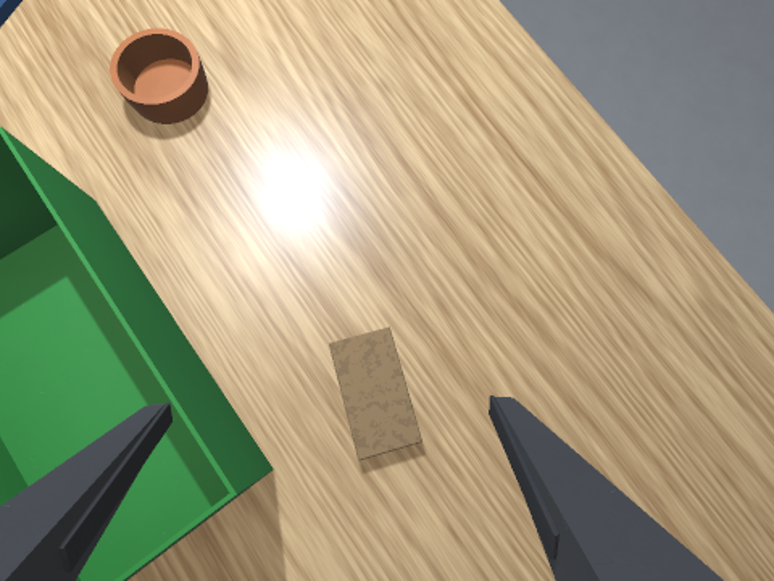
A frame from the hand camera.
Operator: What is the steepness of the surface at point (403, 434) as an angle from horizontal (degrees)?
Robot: 0 degrees.
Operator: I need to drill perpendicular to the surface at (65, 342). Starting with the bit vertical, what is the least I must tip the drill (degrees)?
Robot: 0 degrees.
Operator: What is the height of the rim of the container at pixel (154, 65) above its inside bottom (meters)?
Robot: 0.021 meters.
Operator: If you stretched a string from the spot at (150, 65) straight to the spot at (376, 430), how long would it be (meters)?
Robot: 0.269 meters.
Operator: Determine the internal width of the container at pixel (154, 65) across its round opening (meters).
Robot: 0.044 meters.
